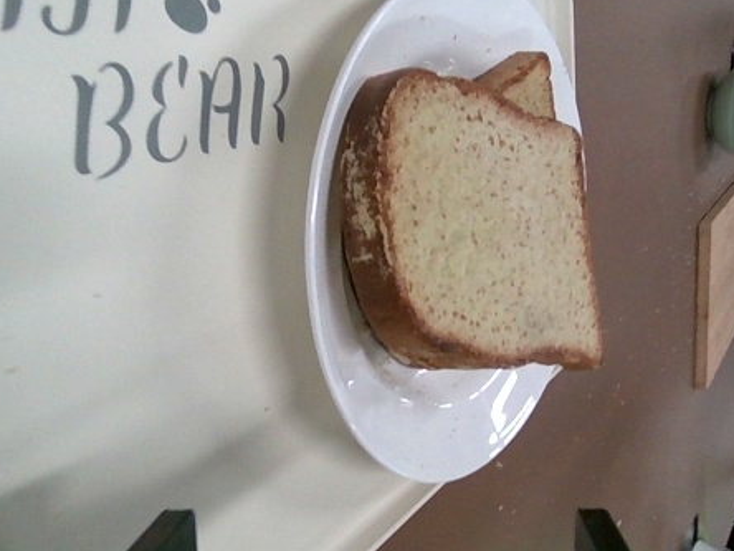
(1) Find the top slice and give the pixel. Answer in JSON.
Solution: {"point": [471, 222]}
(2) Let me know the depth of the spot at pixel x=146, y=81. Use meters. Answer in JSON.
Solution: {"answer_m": 0.197}
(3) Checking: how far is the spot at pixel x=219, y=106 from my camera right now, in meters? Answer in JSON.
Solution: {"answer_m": 0.217}
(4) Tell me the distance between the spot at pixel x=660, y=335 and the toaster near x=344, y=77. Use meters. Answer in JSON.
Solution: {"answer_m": null}
